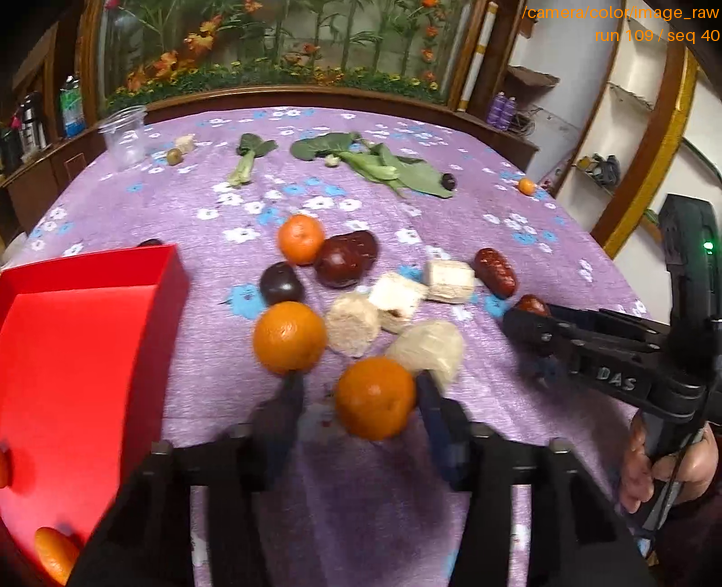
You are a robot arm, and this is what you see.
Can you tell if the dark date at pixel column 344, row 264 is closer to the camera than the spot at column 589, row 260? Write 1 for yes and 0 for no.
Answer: 1
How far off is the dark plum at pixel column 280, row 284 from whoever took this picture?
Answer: 5.9 inches
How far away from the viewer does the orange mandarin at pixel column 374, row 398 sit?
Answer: 4.1 inches
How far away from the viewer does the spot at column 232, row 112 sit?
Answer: 17.3 inches
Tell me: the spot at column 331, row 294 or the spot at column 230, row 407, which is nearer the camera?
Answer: the spot at column 230, row 407
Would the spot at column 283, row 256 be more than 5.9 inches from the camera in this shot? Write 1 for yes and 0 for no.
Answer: 1
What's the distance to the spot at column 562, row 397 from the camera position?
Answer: 6.0 inches
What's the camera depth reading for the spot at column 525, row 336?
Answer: 6.0 inches
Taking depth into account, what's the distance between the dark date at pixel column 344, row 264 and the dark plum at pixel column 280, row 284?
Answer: 1.5 inches
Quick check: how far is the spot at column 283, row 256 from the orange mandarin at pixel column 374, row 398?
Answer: 4.9 inches
